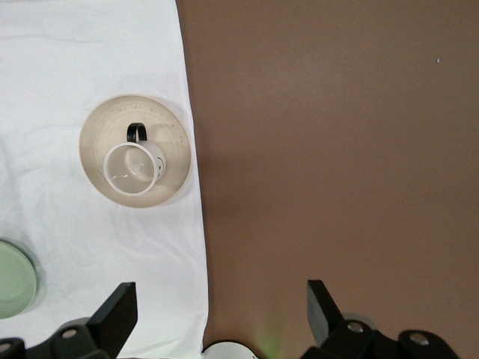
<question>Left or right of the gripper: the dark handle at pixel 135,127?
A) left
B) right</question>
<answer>A)</answer>
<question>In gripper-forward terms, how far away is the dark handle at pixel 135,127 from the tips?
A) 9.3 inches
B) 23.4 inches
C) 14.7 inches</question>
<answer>C)</answer>
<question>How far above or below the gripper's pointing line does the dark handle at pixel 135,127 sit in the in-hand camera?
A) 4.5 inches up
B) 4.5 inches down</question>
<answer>A)</answer>
